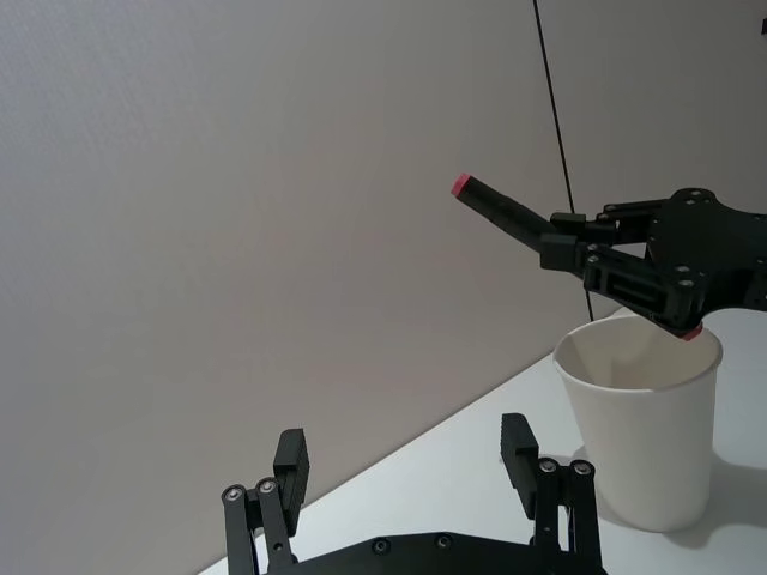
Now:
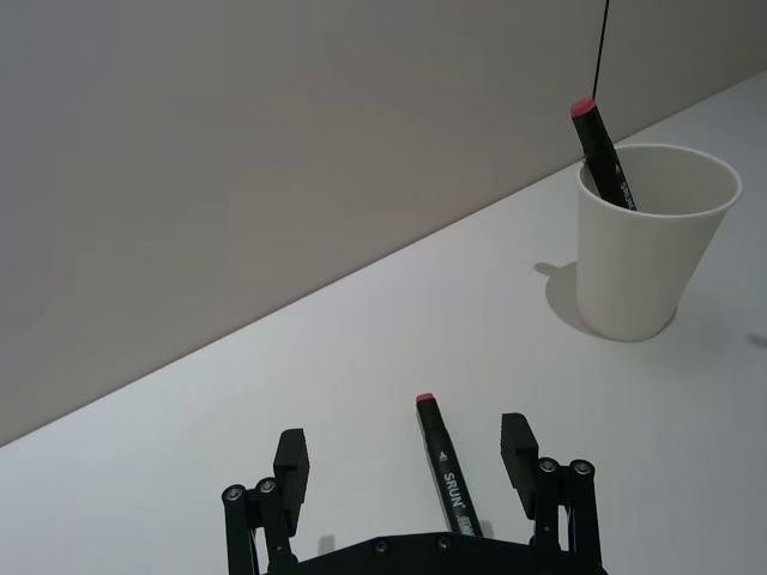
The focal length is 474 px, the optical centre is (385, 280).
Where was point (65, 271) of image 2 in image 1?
[72, 501]
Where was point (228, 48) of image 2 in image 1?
[223, 286]
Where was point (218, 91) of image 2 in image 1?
[216, 321]
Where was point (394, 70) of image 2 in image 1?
[377, 278]
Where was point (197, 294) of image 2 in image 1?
[201, 512]
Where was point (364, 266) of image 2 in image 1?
[376, 464]
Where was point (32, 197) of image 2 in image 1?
[50, 433]
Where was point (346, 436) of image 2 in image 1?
out of view
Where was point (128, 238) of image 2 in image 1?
[134, 462]
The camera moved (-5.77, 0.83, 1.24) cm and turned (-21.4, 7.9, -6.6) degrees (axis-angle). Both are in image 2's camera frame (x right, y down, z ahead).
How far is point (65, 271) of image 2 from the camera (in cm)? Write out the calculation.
In image 1: (72, 501)
Lens distortion: small
Corrected for the turn = (72, 501) rotated by (21.4, -7.9, 6.6) degrees = (-13, 282)
Shift in x = -13 − 65 = -78 px
Pixels from centre = -13 − 385 = -398 px
Depth = (focal length × move right − pixels from centre × move ahead) ÷ shift = (474 × (-5.77) − (-398) × 1.24) ÷ (-78) = (-2734.98 − (-493.52)) ÷ (-78) = -2241.46 ÷ (-78) = 28.7 cm
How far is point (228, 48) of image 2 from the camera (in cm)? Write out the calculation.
In image 1: (223, 286)
Lens distortion: small
Corrected for the turn = (223, 286) rotated by (21.4, -7.9, 6.6) degrees = (140, 69)
Shift in x = 140 − 228 = -88 px
Pixels from centre = 140 − 385 = -245 px
Depth = (focal length × move right − pixels from centre × move ahead) ÷ shift = (474 × (-5.77) − (-245) × 1.24) ÷ (-88) = (-2734.98 − (-303.8)) ÷ (-88) = -2431.18 ÷ (-88) = 27.6 cm
